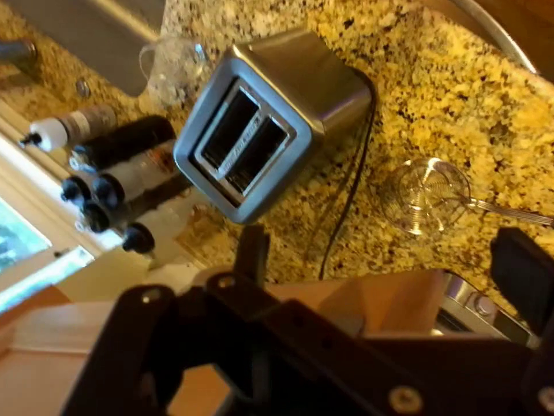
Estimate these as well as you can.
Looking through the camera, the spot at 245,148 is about 0.641 meters away.
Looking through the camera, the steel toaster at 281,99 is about 0.557 meters away.
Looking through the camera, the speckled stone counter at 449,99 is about 0.630 meters away.
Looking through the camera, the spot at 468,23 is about 0.616 meters away.
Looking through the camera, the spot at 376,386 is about 0.070 meters away.
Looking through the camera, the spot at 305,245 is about 0.924 meters away.
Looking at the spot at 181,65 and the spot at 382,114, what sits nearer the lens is the spot at 382,114.
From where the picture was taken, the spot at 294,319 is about 0.093 meters away.
